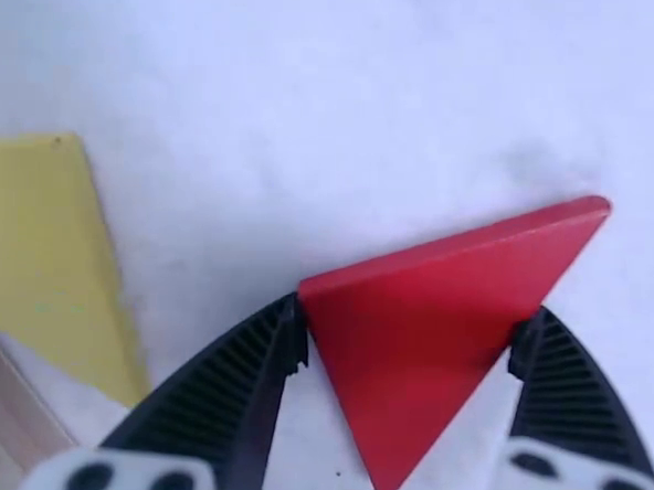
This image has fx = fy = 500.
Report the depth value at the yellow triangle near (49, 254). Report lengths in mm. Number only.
119

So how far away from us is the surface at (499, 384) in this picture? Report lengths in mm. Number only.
128

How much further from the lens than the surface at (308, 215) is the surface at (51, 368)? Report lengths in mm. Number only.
21

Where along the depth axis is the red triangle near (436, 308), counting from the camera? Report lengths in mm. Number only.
114

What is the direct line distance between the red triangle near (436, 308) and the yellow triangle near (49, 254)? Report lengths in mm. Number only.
91

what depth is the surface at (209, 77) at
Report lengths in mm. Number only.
104

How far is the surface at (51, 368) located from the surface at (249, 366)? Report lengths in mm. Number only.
66

